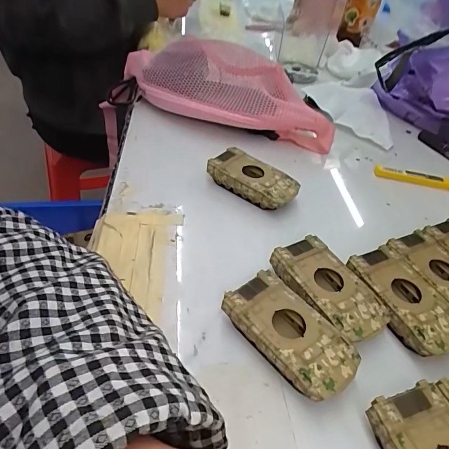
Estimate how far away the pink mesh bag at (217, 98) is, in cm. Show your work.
Endpoints: (125, 68), (334, 125)
Actual span ~ 29.1 cm
Apparent span = sqrt((334 - 125)**2 + (125 - 68)**2) = 217 px
Focal length ~ 370 px
Depth = focal length * actual span / apparent span = 370 * 29.1 / 217 = 49.6 cm
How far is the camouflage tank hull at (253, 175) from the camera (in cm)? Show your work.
Endpoints: (209, 159), (290, 201)
Actual span ~ 10.0 cm
Apparent span = sqrt((290 - 209)**2 + (201 - 159)**2) = 91 px
Depth = focal length * actual span / apparent span = 370 * 10.0 / 91 = 40.7 cm
